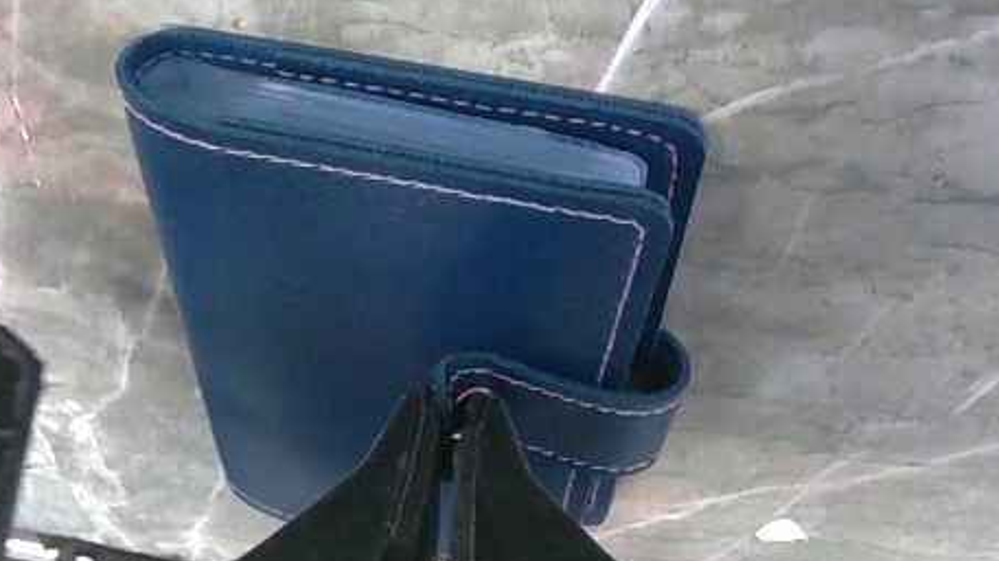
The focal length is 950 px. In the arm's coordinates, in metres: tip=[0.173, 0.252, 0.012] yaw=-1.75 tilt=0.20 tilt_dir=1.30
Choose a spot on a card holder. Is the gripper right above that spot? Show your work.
Card holder: at (395, 266)
Spot straight below the gripper: (480, 318)
Gap right in the image ~ -0.009 m
Gap up in the image ~ 0.027 m
Image right, in the arm's axes = (cos(yaw), sin(yaw)) = (cos(-1.75), sin(-1.75)) = (-0.178, -0.984)
Image up, in the arm's axes = (-sin(yaw), cos(yaw)) = (0.984, -0.178)
Move = gap right * image right + gap up * image up = -0.009 * (-0.178, -0.984) + 0.027 * (0.984, -0.178) = (0.028, 0.004) m
Target = tip + move = (0.173, 0.252) + (0.028, 0.004) = (0.201, 0.256) m
Length of the move = sqrt(0.028**2 + 0.004**2) = 0.028 m
Lined up (within 0.02 m)? 0.028 >= 0.02, so no
